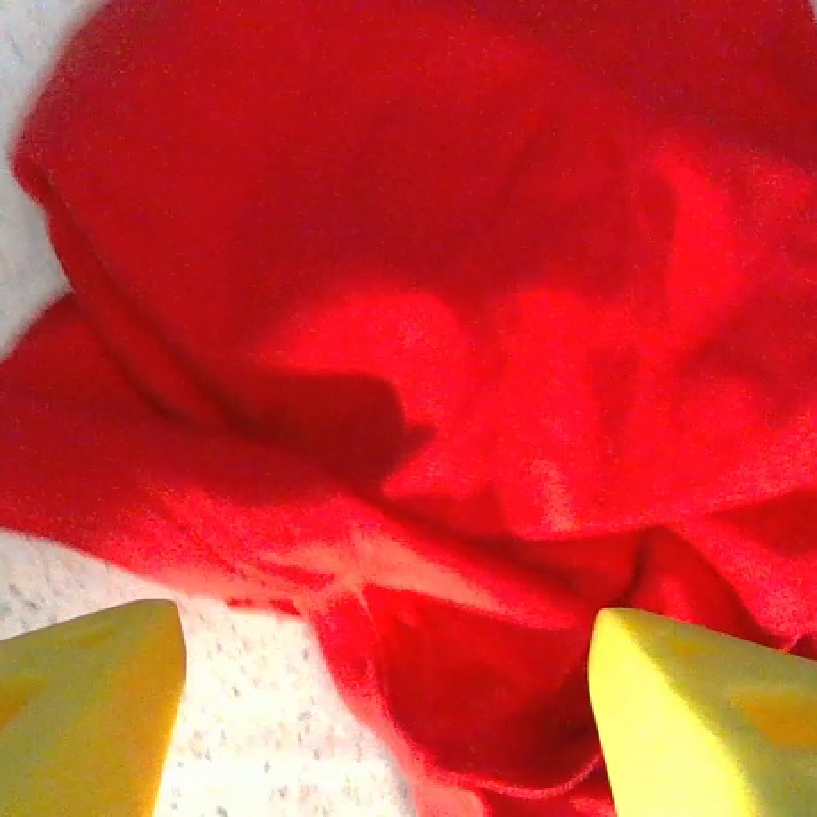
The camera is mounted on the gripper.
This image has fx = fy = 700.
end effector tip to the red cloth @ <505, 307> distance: 96 mm.
